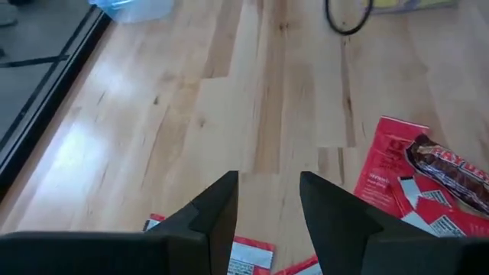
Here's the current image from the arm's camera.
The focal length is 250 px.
1. Must the end effector translate rightward to align with the red packet located at <386, 165>?
Yes.
2. Should the hand be moved left or right to match up with the brown PayDay bar?
Right.
3. Camera distance of the red packet located at <386, 165>?
0.261 m.
4. Along the approach direction, how far is the brown PayDay bar past the fingertips?
0.120 m.
